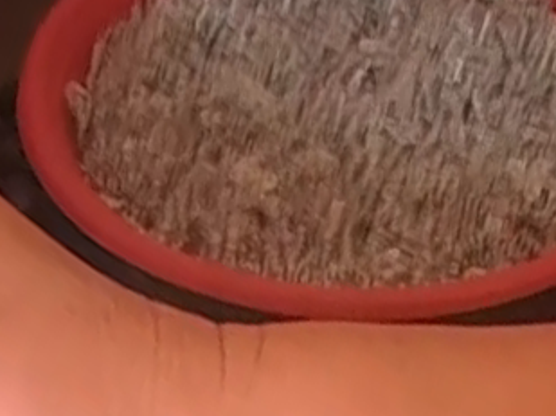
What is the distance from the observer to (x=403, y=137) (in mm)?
424

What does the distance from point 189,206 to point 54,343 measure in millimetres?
181

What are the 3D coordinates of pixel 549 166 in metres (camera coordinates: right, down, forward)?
(0.095, -0.015, 0.419)

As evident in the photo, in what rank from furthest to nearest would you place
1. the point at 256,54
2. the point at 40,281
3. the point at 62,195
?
the point at 256,54, the point at 62,195, the point at 40,281

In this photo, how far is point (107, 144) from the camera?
0.429 metres

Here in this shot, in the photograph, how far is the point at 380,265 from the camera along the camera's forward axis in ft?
1.259

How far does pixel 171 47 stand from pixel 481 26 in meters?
0.117

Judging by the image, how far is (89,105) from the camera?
0.448m

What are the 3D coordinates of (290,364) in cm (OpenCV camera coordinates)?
(0.3, 3.4, 25.9)

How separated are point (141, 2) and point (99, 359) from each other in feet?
0.928

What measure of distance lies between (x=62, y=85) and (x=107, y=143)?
2.8 cm

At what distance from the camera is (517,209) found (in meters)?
0.405

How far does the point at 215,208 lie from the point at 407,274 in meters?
0.070

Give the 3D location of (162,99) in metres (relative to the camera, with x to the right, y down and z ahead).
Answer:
(-0.041, -0.038, 0.440)

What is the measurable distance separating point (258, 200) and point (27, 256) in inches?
6.74

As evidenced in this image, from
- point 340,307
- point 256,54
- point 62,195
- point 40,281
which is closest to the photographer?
point 40,281

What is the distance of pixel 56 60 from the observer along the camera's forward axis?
1.450 feet

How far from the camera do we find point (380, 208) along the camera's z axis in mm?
404

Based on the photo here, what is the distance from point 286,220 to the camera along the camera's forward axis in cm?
40.3

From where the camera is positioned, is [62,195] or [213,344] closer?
[213,344]

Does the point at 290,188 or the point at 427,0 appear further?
the point at 427,0

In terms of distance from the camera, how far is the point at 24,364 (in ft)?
0.746

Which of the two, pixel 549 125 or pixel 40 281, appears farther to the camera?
pixel 549 125
